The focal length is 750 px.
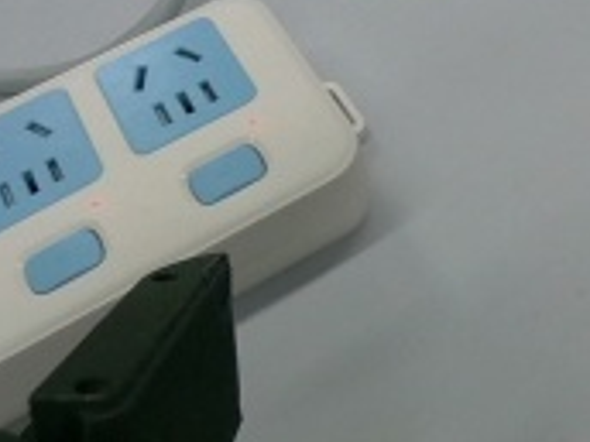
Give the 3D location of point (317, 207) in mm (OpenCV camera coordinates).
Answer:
(6, -3, 183)

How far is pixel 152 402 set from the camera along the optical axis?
0.07 meters

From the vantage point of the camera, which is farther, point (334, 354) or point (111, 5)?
point (111, 5)

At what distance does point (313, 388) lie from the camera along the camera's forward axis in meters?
0.18

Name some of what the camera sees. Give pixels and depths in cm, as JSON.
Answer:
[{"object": "strip", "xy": [32, 224], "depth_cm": 18.7}]

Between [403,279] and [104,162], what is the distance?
79mm

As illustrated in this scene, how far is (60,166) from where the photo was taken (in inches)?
7.64

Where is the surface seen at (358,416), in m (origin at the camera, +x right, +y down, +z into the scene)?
(0.016, 0.047, 0.177)

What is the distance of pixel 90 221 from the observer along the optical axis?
0.605 ft

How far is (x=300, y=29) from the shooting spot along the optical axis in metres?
0.24

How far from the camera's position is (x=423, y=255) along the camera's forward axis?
0.638 feet

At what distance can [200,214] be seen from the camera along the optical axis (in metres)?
0.18

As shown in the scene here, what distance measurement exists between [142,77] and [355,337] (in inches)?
3.44

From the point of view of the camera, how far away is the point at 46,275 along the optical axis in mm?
179

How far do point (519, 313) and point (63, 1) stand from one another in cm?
18.8

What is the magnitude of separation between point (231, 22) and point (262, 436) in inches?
4.29

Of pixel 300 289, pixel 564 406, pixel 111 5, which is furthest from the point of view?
pixel 111 5

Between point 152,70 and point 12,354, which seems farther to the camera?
point 152,70
